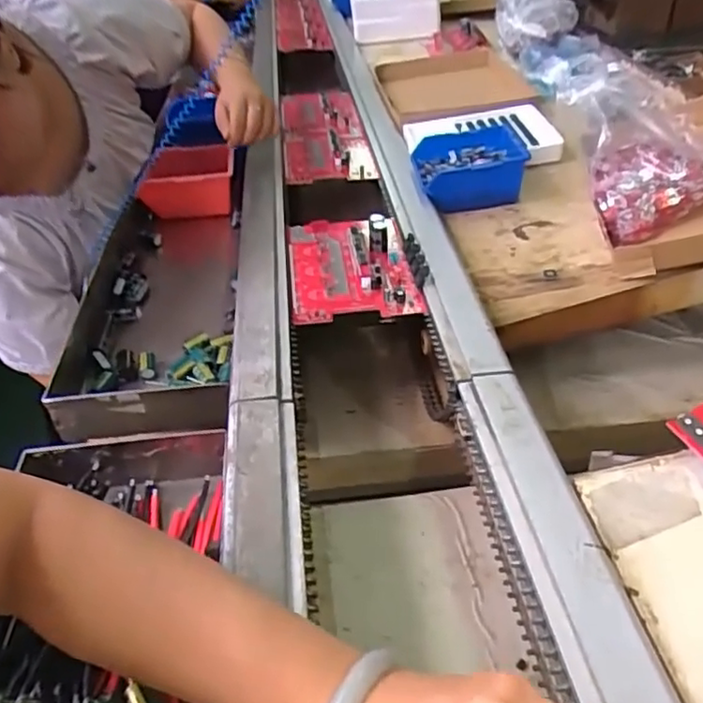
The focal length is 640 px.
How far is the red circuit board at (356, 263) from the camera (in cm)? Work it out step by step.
Edges: (292, 293), (423, 294)
True span ≈ 13.9 cm
Apparent span = √((423 - 292)² + (294 - 293)²) = 131 px
Distance = focal length × true span / apparent span = 640 × 13.9 / 131 = 67.9 cm
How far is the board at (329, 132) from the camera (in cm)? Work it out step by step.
Edges: (284, 161), (376, 162)
True span ≈ 14.9 cm
Apparent span = √((376 - 284)² + (162 - 161)²) = 92 px
Distance = focal length × true span / apparent span = 640 × 14.9 / 92 = 103.7 cm
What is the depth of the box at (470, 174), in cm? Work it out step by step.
Edges: (410, 156), (530, 156)
True span ≈ 15.4 cm
Apparent span = 530 - 410 = 120 px
Distance = focal length × true span / apparent span = 640 × 15.4 / 120 = 82.1 cm
